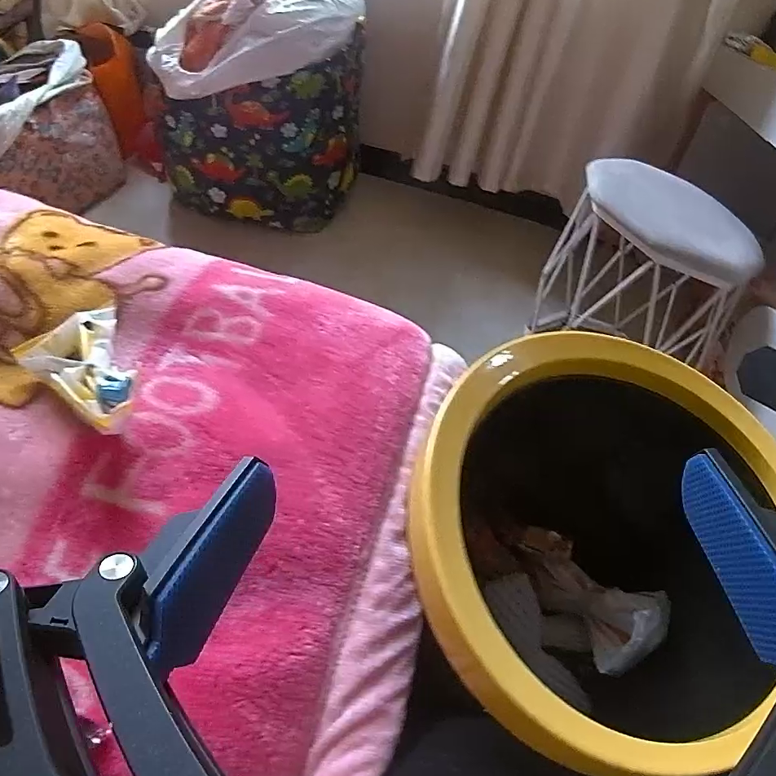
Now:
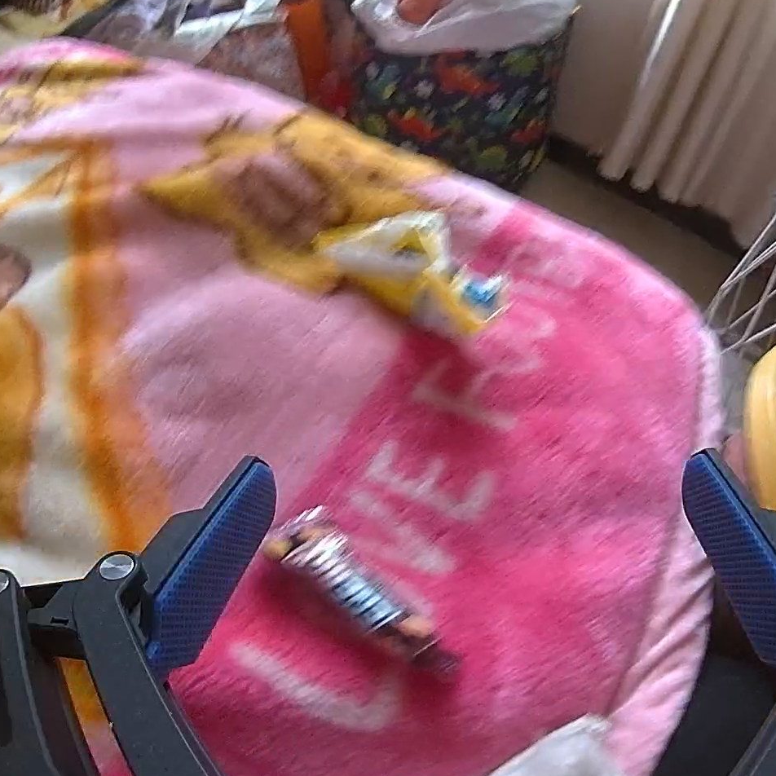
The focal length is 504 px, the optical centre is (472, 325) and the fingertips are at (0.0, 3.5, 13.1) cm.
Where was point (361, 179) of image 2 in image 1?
[59, 277]
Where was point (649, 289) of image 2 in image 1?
[345, 325]
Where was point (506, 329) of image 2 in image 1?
[160, 410]
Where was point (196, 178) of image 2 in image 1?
out of view
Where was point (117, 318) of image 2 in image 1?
out of view
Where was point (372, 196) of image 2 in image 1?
[62, 295]
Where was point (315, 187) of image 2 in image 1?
[17, 297]
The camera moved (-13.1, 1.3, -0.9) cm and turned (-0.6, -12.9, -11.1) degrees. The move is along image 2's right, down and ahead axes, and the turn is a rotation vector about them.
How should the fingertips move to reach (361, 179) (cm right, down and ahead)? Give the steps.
In image 1: (59, 277)
Lens distortion: too large to triangulate
Estimated depth: about 31.1 cm
Right of the camera: about -7.2 cm
Down from the camera: about -9.5 cm
Offset = (right, down, depth) - fingertips = (-7.2, -9.5, 31.1) - (0.0, 3.5, 13.1) = (-7.2, -13.0, 18.0) cm
Would closing now pinch that exact spot? no
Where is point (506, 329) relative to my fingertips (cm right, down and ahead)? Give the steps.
In image 1: (160, 410)
Lens distortion: too large to triangulate
Estimated depth: about 27.0 cm
Right of the camera = (x - centre x) * depth / focal length = (506 - 472) * 27.0 / 504 = 1.8 cm
Down from the camera = (y - centre y) * depth / focal length = (329 - 325) * 27.0 / 504 = 0.2 cm
Offset = (right, down, depth) - fingertips = (1.8, 0.2, 27.0) - (0.0, 3.5, 13.1) = (1.8, -3.3, 13.9) cm
Would closing now pinch that exact spot? no
